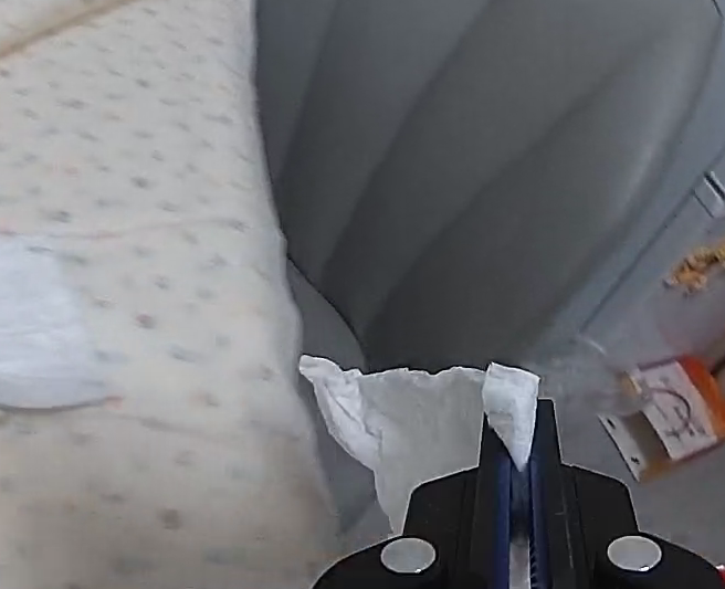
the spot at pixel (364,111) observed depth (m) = 0.636
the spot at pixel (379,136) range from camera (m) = 0.638
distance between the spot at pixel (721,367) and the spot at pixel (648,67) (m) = 1.160
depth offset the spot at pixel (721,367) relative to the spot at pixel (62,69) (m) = 1.012
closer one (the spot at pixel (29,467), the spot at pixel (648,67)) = spot at pixel (29,467)
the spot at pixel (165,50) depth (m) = 0.412
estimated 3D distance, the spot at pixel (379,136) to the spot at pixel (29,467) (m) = 0.486
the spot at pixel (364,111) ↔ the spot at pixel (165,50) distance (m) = 0.261
